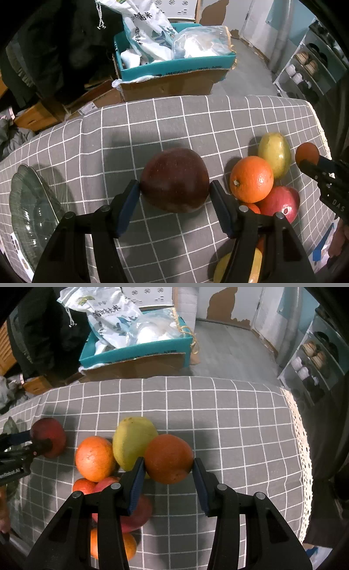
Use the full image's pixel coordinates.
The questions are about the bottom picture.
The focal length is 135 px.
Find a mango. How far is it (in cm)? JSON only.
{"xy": [133, 439], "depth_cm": 14.1}
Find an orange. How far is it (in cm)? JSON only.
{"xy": [169, 458], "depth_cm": 10.0}
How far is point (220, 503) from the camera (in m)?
0.062
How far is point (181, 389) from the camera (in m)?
0.214
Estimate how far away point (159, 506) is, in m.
0.167
